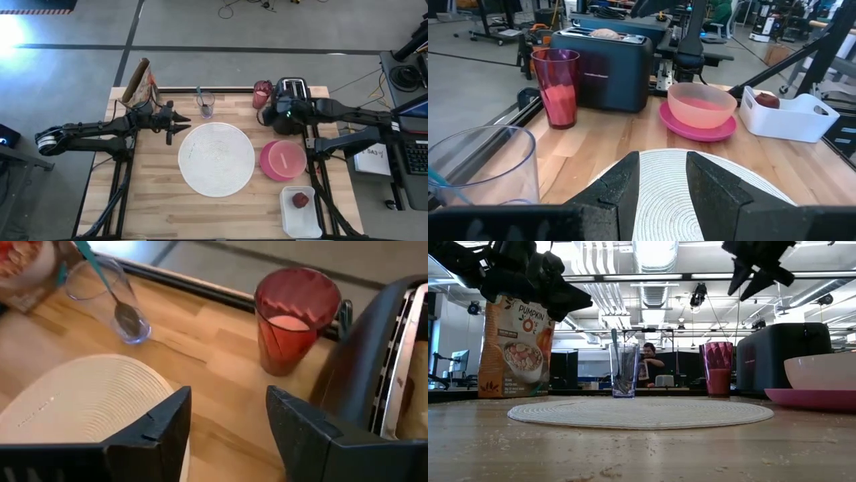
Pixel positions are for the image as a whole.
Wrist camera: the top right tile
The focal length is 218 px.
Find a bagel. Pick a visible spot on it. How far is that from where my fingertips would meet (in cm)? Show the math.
Where the fingertips would meet: pixel (663, 160), depth ≈ 11.0 cm
Bagel: pixel (606, 33), depth ≈ 49.8 cm
Ahead = object depth - fingertip depth = 49.8 - 11.0 = 38.8 cm
Right of the fingertips ≈ -9.7 cm
Down from the fingertips ≈ -22.5 cm
Distance = √(ahead² + right² + down²) = √(38.8² + (-9.7)² + (-22.5)²) = 45.9 cm
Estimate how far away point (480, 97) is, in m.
2.170
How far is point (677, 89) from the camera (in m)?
0.570
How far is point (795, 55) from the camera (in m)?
0.591
